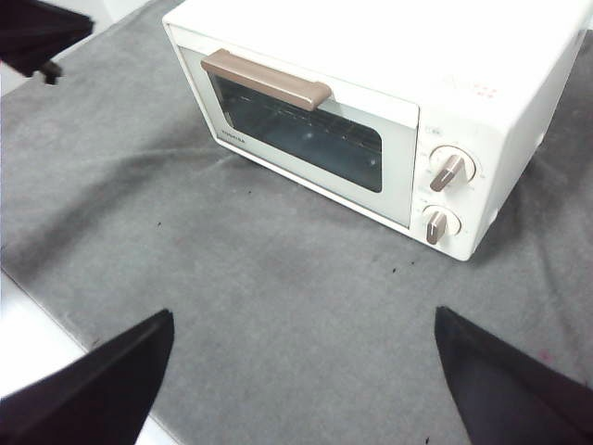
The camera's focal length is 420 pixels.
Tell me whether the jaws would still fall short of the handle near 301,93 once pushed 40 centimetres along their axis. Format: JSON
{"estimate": false}
